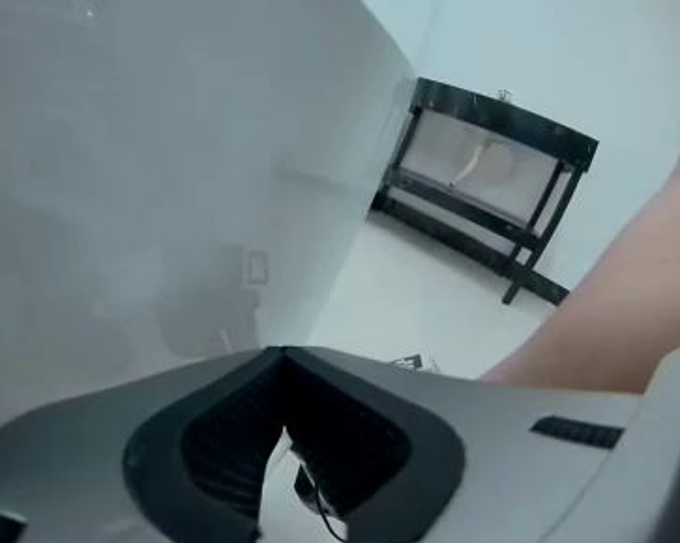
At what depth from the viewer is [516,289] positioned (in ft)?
4.703

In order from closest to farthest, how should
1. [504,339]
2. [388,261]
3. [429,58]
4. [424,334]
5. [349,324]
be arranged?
1. [349,324]
2. [424,334]
3. [504,339]
4. [388,261]
5. [429,58]

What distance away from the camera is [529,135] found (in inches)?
45.30

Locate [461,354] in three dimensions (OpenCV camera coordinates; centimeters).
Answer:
(38.9, 27.2, 92.5)

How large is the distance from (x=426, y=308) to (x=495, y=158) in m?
1.205

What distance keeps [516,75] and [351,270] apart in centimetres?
164.1

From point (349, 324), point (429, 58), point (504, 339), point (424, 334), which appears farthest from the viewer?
point (429, 58)

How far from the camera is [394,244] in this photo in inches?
63.33

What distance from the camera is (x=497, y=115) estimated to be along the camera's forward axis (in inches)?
46.54

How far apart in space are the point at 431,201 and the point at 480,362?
84.7cm

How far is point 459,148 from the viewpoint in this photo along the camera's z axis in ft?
5.719

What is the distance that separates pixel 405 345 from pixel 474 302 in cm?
64.5

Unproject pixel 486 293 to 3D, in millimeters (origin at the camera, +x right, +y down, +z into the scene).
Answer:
(762, 132, 1492)

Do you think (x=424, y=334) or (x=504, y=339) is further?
(x=504, y=339)

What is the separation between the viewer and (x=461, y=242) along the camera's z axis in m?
1.946

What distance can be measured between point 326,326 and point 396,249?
861mm

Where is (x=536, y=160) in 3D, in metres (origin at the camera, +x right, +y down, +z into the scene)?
(1.253, -0.613, 1.567)

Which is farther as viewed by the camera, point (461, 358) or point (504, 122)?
point (504, 122)

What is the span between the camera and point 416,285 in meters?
1.254

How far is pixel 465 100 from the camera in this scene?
1219mm

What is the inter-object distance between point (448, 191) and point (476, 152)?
41.8 centimetres

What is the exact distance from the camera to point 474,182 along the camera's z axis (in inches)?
69.87

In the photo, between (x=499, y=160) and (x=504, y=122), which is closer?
(x=504, y=122)
